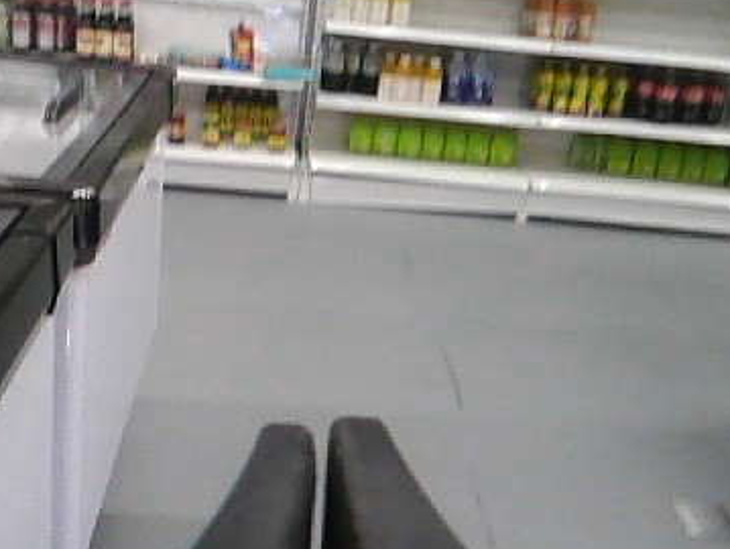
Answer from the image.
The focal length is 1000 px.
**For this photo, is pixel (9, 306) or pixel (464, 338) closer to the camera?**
pixel (9, 306)

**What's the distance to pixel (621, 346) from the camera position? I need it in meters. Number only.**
2.95

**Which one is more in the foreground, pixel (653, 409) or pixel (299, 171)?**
pixel (653, 409)

